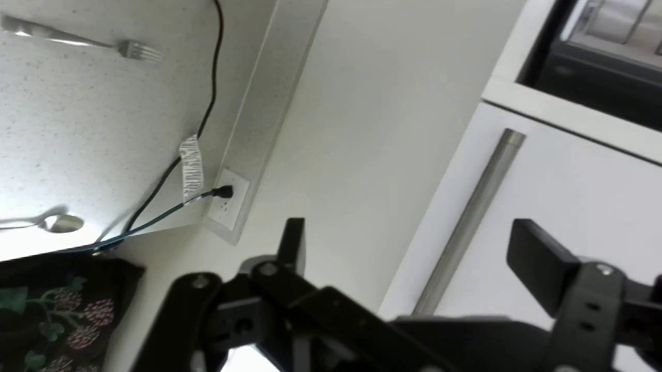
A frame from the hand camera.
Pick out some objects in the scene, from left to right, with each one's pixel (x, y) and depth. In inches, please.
black floral fabric: [59, 312], 34.9 in
silver spoon: [60, 223], 22.7 in
silver fork: [130, 49], 21.8 in
white electrical outlet: [225, 212], 33.9 in
black power cord: [226, 191], 33.0 in
white cabinet: [601, 202], 11.1 in
black oven: [604, 56], 11.3 in

